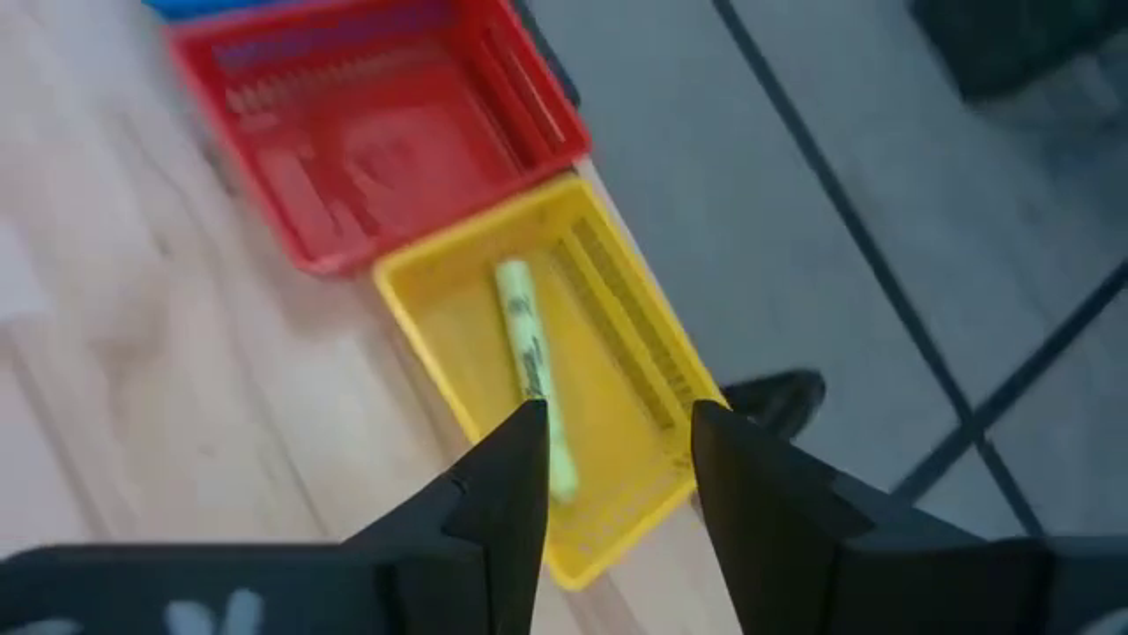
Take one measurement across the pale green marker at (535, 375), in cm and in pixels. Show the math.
True span ≈ 12.2 cm
Edges: (509, 262), (565, 502)
Span in pixels = sqrt((565 - 509)^2 + (502 - 262)^2) = 246 px
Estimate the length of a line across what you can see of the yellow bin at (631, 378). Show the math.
True span ≈ 11.0 cm
Edges: (465, 434), (669, 308)
Span in pixels = sqrt((669 - 465)^2 + (434 - 308)^2) = 240 px
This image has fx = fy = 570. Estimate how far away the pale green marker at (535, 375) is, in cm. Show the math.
Distance = focal length * true span / span in pixels = 570 * 12.2 / 246 = 28.3 cm
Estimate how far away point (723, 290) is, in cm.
145.0
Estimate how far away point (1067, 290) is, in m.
2.06
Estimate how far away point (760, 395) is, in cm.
36.0
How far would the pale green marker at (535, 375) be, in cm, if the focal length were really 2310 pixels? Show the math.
Distance = focal length * true span / span in pixels = 2310 * 12.2 / 246 = 114.6 cm
